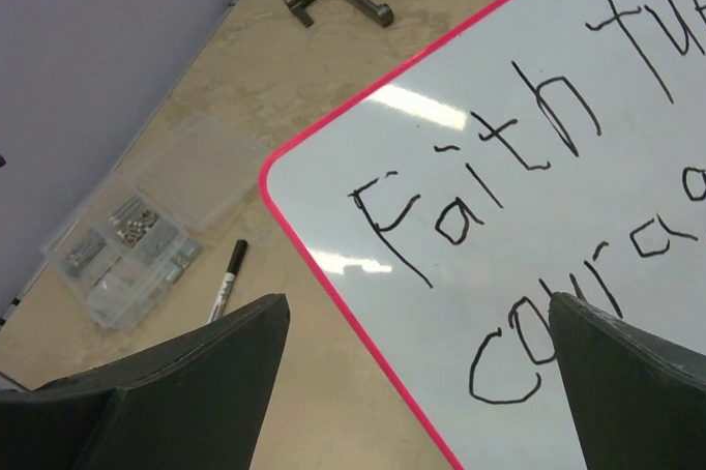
With respect to the gripper tips, the lateral displacement of the marker is 0.205 m to the left.
In the left-right direction, the board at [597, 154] is displaced from the claw by 0.122 m to the right.
Only counting the approach direction, the marker is forward of the fingertip plane by 0.255 m.
Counting only the direction the gripper points, the board is ahead of the jaw tips by 0.162 m.
